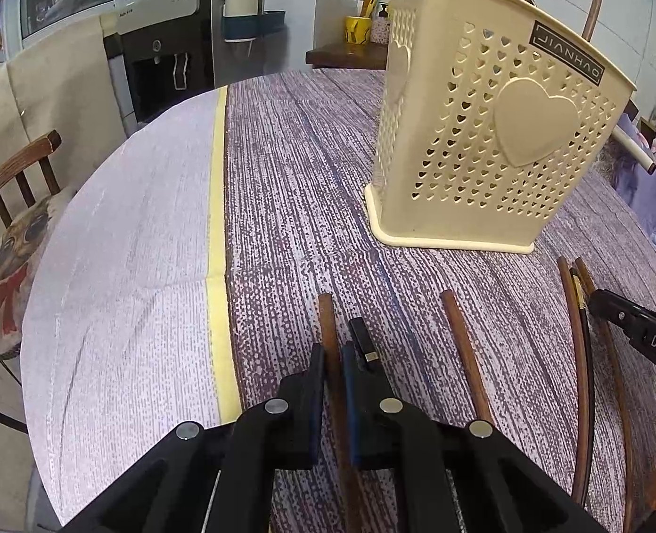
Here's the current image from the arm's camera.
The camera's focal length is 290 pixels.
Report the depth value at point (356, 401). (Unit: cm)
I'd say 8.0 cm.
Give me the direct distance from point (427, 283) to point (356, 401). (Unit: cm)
My estimate is 9.7 cm.
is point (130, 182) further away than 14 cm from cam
Yes.
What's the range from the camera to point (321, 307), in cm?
Maybe 14.4 cm.
